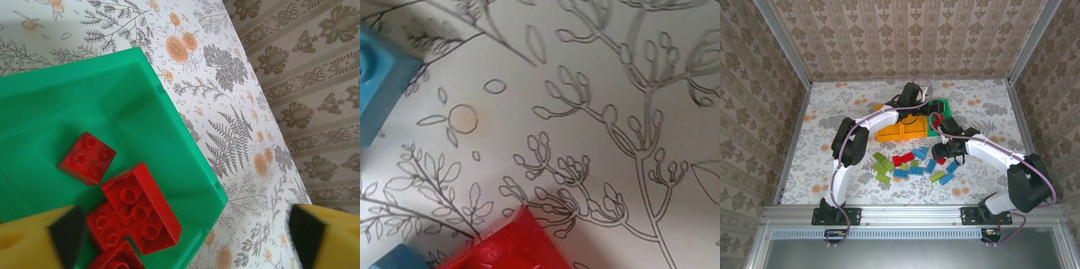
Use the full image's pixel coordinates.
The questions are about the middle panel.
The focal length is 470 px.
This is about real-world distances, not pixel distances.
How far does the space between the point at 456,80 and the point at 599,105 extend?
0.143 ft

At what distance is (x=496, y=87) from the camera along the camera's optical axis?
14.2 centimetres

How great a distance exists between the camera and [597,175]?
140 millimetres

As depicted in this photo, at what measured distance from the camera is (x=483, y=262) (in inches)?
5.07

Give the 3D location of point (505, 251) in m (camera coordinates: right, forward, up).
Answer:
(-0.009, 0.126, -0.032)

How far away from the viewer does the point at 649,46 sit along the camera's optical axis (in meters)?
0.135

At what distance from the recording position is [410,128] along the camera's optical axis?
146 millimetres

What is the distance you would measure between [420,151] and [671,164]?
7.6 centimetres

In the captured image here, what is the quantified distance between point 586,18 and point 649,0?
1.8cm

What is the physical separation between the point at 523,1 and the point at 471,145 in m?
0.045

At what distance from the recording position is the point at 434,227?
0.485ft

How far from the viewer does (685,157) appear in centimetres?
13.7

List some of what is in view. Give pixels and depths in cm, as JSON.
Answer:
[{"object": "table", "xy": [697, 34], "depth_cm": 13.4}]

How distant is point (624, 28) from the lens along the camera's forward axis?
136 millimetres

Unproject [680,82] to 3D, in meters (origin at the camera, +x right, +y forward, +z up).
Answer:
(0.040, 0.135, 0.015)
